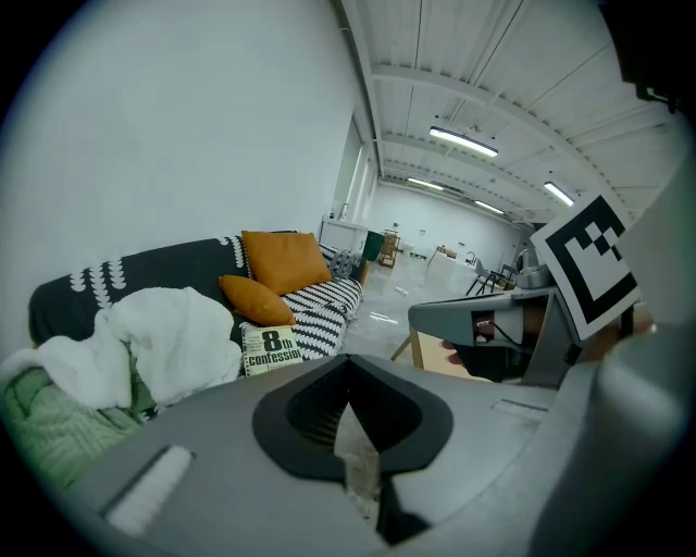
**Question:** What's the distance to the book at pixel (x=272, y=349) from the camera position in cm? Write numbers in words.
**Answer:** Forty-five centimetres

**Question:** How far off is point (x=227, y=239) from whoever took this picture in cm? Write numbers in words.
**Answer:** Sixty-six centimetres

**Question:** Estimate the distance from the camera to point (x=280, y=220). (in cm) Write numbers in words.
**Answer:** One hundred nine centimetres

**Question:** From the camera, how far is point (x=447, y=254) in cm? Write numbers in words.
**Answer:** Four hundred twenty-eight centimetres

**Question:** Between point (x=363, y=149) and point (x=468, y=183), which is nearer the lens?
**Answer:** Point (x=363, y=149)

**Question:** What's the range from the camera to point (x=249, y=322) in cm? Write numbers in words.
**Answer:** Fifty-seven centimetres

